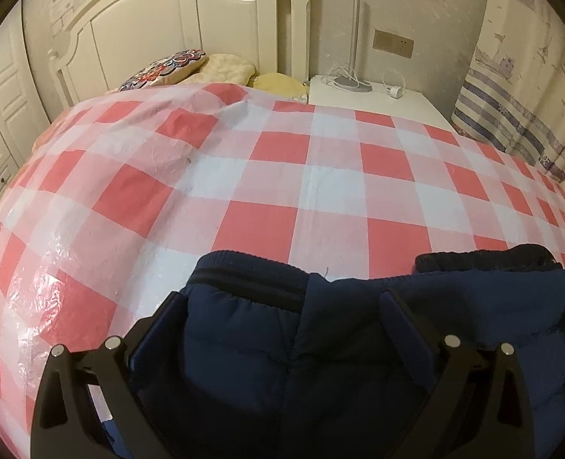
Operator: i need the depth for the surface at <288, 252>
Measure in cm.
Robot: Maybe 16.2 centimetres.
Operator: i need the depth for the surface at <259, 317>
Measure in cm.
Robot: Maybe 10.8 centimetres.
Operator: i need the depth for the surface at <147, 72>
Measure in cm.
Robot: Maybe 55.2 centimetres.
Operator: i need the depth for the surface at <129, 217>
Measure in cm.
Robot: Maybe 15.6 centimetres.
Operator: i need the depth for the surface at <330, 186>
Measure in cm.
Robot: Maybe 19.9 centimetres.
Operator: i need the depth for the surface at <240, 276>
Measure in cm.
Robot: Maybe 11.9 centimetres.
